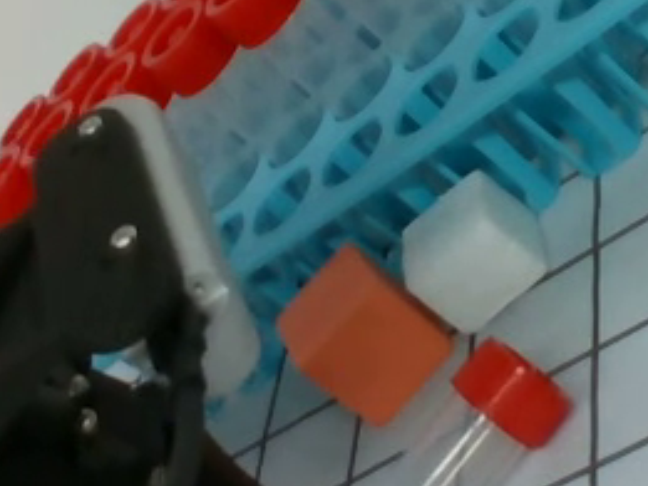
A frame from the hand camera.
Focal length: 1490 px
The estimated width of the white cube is 4.3 cm.
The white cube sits 44.0 cm from the camera.
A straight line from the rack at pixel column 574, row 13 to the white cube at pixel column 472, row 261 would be 7.9 cm long.
